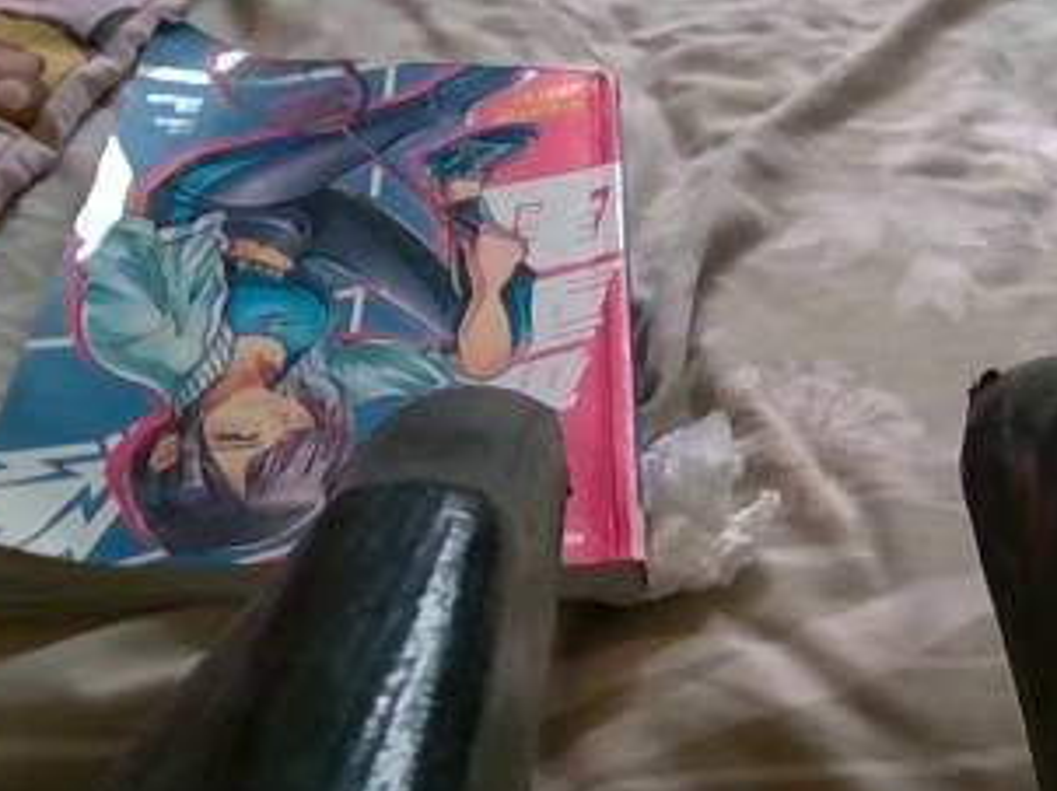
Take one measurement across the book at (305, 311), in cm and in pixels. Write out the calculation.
Physical size ≈ 14.3 cm
Edge pixels: (36, 320), (627, 302)
Apparent size = √((627 - 36)² + (320 - 302)²) = 591 px
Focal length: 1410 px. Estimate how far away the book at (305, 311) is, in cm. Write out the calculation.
Distance = focal length · physical size / apparent size = 1410 · 14.3 / 591 = 34.1 cm
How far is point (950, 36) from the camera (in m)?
0.519
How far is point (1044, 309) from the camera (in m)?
0.406
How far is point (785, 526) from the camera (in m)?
0.331
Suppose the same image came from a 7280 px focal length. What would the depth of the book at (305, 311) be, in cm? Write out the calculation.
Distance = focal length · physical size / apparent size = 7280 · 14.3 / 591 = 176.1 cm
